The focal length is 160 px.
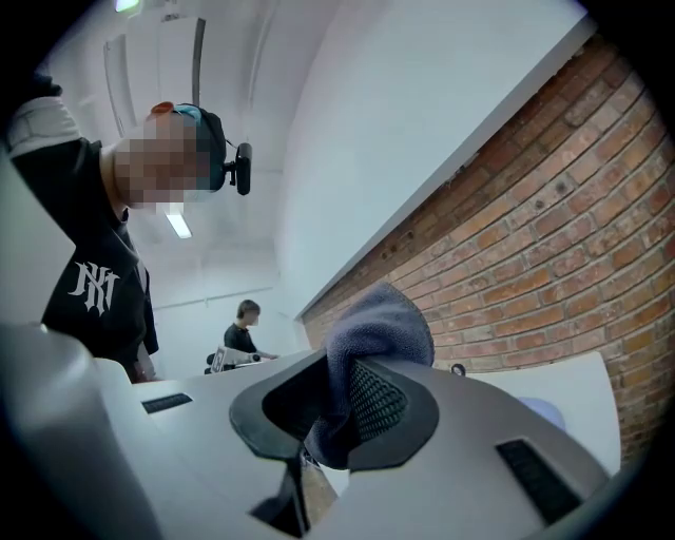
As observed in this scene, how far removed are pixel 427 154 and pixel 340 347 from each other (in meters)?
0.563

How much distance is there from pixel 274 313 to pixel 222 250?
1578mm

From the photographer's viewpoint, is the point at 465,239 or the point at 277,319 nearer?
the point at 465,239

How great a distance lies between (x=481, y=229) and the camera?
15.75 inches

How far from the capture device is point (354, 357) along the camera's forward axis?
0.089m

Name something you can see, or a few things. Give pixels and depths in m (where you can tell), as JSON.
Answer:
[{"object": "cloth", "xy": [371, 332], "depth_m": 0.092}, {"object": "plate", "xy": [541, 410]}]

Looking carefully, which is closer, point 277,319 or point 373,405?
point 373,405

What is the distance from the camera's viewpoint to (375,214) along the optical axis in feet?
2.039

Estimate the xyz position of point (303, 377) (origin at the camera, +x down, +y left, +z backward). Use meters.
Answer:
(0.058, 0.018, -0.076)

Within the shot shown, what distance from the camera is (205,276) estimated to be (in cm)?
232.6

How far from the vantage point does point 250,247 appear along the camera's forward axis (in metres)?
2.855

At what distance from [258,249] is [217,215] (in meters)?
1.013

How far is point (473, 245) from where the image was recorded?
43.4 cm

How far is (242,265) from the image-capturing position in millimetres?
2666

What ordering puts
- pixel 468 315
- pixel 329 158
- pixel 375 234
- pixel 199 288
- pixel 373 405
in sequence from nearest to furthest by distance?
pixel 373 405
pixel 468 315
pixel 375 234
pixel 329 158
pixel 199 288

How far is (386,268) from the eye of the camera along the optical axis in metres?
0.814

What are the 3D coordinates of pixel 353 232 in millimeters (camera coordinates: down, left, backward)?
(-187, -82, -771)

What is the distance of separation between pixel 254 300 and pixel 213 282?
812 millimetres
